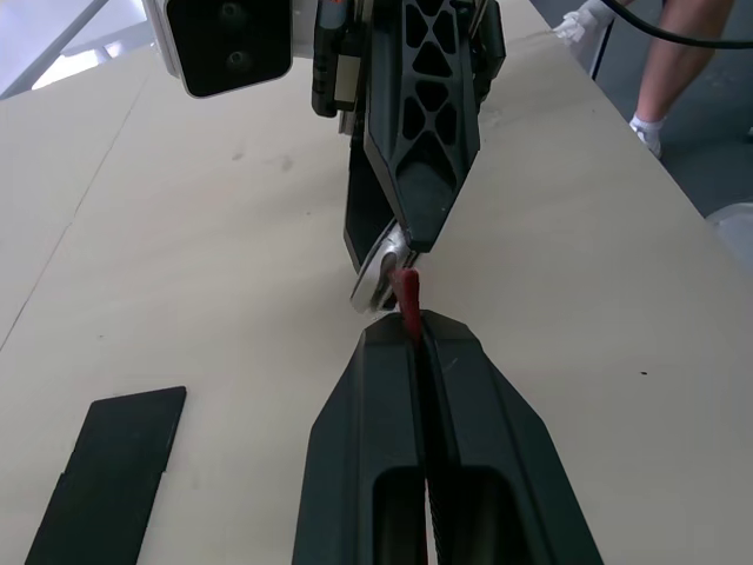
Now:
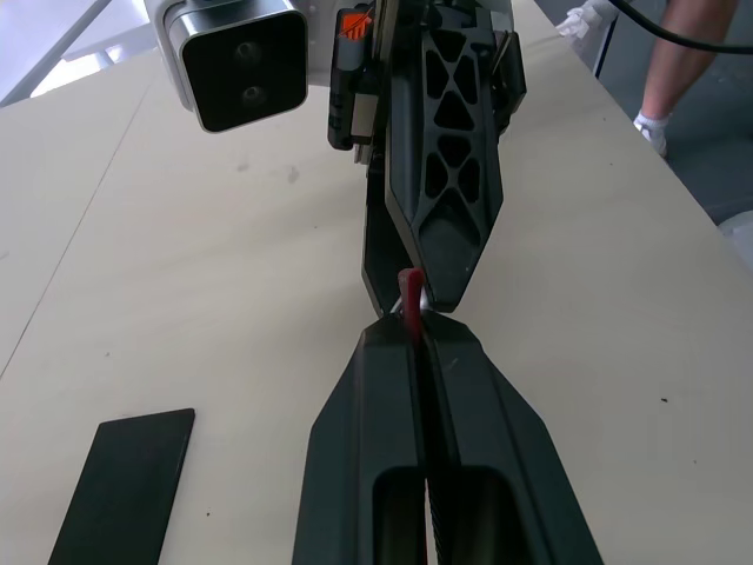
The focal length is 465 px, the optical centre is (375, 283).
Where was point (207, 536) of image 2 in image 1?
[196, 509]
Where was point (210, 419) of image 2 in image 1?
[201, 399]
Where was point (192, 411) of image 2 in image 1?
[183, 389]
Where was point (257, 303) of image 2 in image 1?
[249, 286]
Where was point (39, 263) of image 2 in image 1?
[34, 250]
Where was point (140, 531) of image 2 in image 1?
[129, 505]
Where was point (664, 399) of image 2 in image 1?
[645, 374]
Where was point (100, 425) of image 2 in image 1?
[92, 403]
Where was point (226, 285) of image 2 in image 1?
[219, 269]
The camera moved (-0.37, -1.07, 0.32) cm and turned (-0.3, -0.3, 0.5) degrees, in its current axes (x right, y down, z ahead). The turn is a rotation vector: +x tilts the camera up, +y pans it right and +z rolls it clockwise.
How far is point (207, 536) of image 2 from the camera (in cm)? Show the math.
Match in image 1: (196, 509)
Lens distortion: small
Corrected for the turn = (196, 509) rotated by (0.3, 0.3, -0.5) degrees = (201, 507)
Parallax in y = 507 - 536 = -29 px
Pixels from centre = 507 - 283 = 224 px
Depth = (focal length * move down - pixels from centre * move ahead) / parallax = (465 * (-1.07) - 224 * 0.32) / (-29) = (-497.55 - 71.68) / (-29) = -569.23 / (-29) = 19.6 cm
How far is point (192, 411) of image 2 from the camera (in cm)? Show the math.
Match in image 1: (183, 389)
Lens distortion: small
Corrected for the turn = (183, 389) rotated by (0.3, 0.3, -0.5) degrees = (187, 388)
Parallax in y = 388 - 411 = -23 px
Pixels from centre = 388 - 283 = 105 px
Depth = (focal length * move down - pixels from centre * move ahead) / parallax = (465 * (-1.07) - 105 * 0.32) / (-23) = (-497.55 - 33.6) / (-23) = -531.15 / (-23) = 23.1 cm
